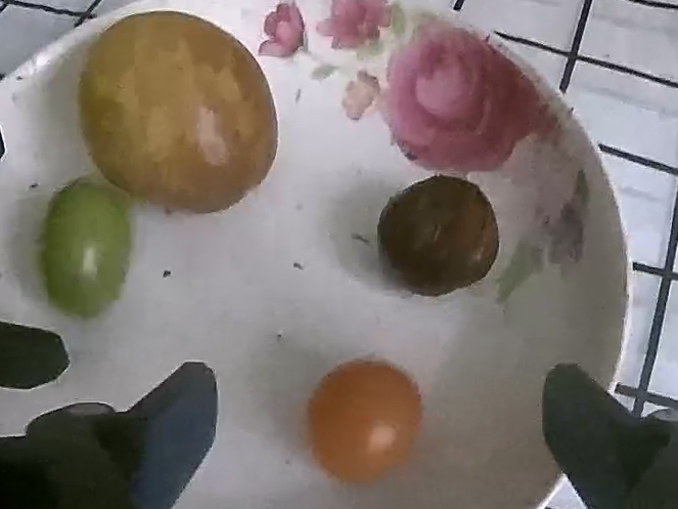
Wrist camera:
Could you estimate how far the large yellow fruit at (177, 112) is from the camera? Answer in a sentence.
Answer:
The depth is 191 mm.
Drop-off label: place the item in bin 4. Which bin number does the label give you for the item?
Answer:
Bin 4
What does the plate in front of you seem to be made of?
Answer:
It looks like glazed ceramic or a similar smooth, hard material.
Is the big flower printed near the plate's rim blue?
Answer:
No, it's pink.
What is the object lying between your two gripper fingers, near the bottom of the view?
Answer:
It is a small, round orange fruit or a toy one.
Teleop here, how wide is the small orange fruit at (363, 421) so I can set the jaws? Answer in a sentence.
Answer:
It's about 27 mm across.
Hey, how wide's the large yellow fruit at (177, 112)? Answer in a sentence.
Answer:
It measures about 55 mm.
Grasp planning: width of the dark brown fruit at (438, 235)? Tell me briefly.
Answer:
Probably around 31 mm.
